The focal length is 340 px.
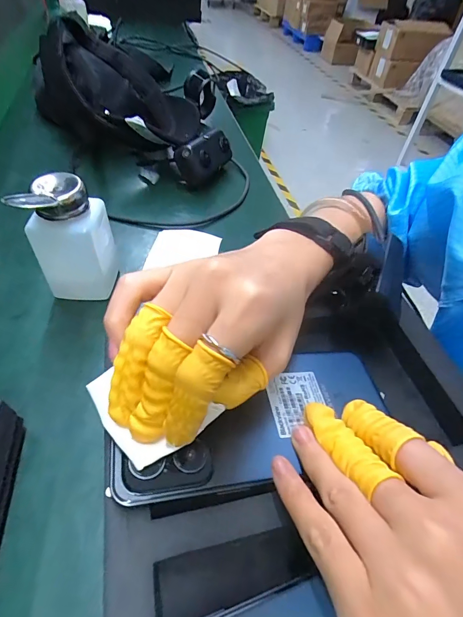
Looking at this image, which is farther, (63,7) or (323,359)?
(63,7)

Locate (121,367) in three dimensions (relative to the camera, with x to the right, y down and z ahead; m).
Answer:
(-0.048, 0.026, 0.149)

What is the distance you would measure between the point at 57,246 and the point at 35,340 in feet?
0.27

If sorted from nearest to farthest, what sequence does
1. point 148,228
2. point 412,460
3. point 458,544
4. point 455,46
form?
point 458,544 → point 412,460 → point 148,228 → point 455,46

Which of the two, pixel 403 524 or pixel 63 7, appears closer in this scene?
pixel 403 524

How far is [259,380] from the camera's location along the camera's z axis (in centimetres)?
16.2

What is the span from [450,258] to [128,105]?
1.586ft

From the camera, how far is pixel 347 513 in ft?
0.45

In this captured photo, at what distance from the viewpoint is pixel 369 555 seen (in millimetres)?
119

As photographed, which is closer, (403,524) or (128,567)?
(403,524)

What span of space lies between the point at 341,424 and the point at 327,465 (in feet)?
0.09

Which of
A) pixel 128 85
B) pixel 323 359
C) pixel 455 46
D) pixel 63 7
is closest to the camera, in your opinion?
pixel 323 359

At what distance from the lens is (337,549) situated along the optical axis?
12.4cm

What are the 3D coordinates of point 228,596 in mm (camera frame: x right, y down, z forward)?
(-2, 135, 160)

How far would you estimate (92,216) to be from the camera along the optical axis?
28.2 centimetres

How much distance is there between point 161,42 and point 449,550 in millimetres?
1126

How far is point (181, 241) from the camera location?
15.72 inches

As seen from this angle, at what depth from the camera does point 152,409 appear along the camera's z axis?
0.487 ft

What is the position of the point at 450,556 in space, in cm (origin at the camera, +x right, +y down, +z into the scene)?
(6.8, 7.7, 10.6)

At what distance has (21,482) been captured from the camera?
0.715 feet

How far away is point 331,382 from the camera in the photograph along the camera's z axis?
0.22 m

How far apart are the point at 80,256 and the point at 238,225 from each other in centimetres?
20.1

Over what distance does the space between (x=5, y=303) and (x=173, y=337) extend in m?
0.24
